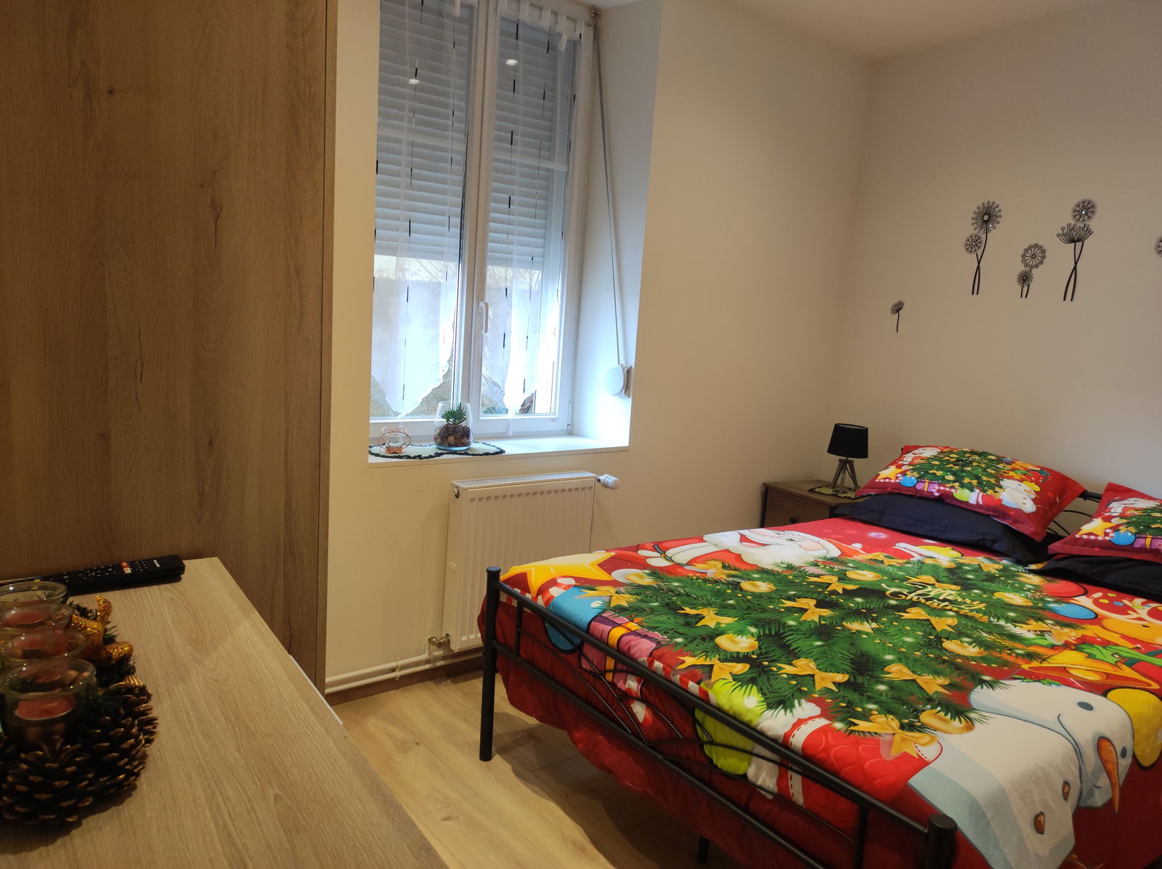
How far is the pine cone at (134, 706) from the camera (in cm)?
63.8
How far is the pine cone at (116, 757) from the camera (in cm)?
59.1
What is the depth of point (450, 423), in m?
3.09
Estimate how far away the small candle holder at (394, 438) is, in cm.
302.1
